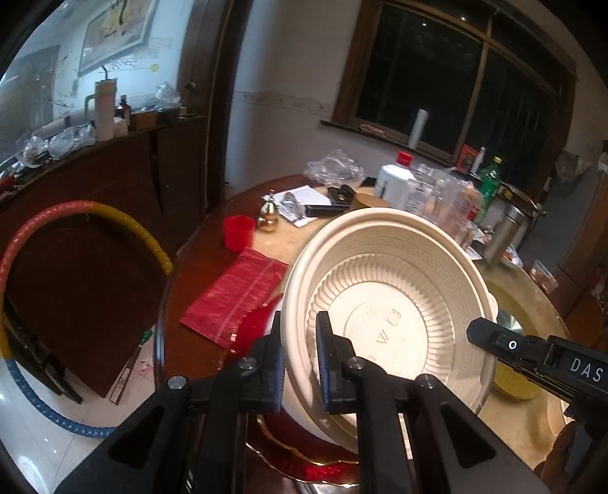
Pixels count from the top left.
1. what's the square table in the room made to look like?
the table is actually round, not square, and it has a dark wood edge.
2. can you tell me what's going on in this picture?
a black gripper is at a cream plastic basin over a cluttered round table, with a window behind it and a colorful hoop off to the left.
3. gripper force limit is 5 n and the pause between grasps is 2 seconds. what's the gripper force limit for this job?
the gripper force limit is 5 n.
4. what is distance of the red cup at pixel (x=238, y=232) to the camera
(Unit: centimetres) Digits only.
37.5
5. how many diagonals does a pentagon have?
a pentagon has five diagonals.
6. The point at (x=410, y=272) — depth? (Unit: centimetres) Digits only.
15.7
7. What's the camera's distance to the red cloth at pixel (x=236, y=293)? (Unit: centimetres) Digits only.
30.6
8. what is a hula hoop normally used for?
spinning around the waist for fun or exercise
